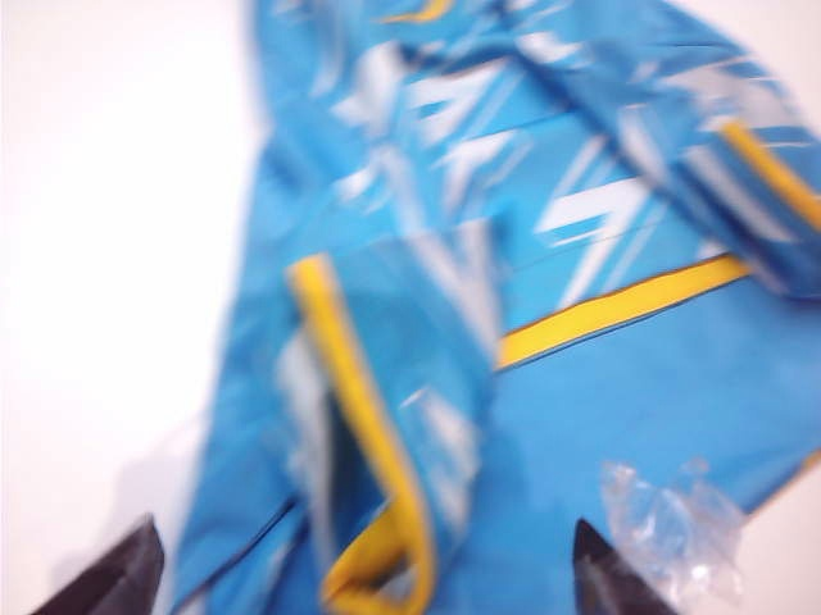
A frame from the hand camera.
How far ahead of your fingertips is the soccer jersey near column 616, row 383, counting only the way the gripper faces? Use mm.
170 mm ahead.

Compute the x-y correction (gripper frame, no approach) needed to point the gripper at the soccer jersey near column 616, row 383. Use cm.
Go 10.3 cm right and 9.2 cm down.

